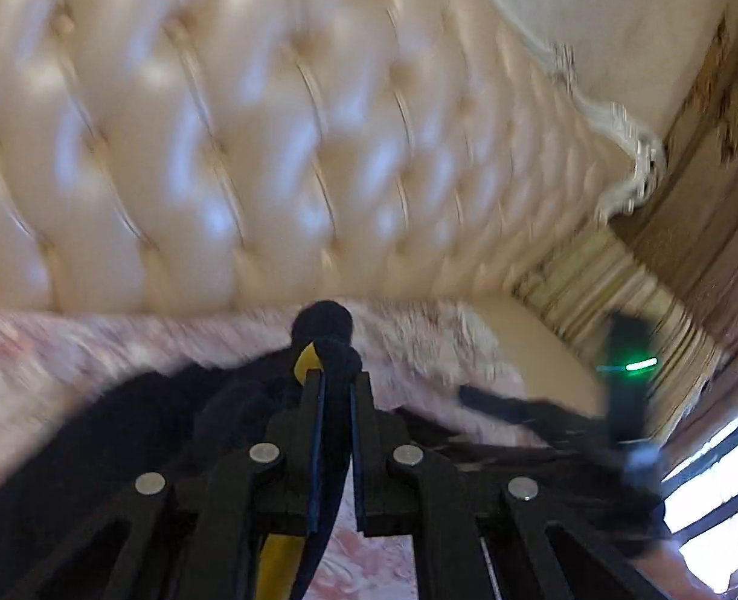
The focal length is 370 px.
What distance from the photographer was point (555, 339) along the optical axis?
77.5 centimetres

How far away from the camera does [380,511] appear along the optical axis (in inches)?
2.72

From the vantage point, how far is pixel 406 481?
0.08 metres

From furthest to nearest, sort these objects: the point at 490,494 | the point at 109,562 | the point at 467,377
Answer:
the point at 467,377, the point at 490,494, the point at 109,562

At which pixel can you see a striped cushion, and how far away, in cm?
(612, 298), 79.7 cm

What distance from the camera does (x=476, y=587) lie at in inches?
1.82

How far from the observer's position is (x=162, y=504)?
0.06m

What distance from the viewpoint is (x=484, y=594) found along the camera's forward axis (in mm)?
45

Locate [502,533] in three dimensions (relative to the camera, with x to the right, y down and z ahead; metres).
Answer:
(0.031, 0.052, 0.067)

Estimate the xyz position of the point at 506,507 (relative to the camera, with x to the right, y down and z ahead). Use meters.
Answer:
(0.031, 0.044, 0.067)

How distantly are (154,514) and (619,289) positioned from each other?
1010mm

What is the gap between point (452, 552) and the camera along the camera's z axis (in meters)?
0.05

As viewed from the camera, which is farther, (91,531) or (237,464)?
(237,464)

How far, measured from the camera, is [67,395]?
0.870 feet

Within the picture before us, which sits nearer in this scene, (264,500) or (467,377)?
(264,500)

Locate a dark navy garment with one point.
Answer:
(165, 425)

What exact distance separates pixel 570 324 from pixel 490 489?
0.90m

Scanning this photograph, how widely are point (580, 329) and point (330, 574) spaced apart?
2.661 ft
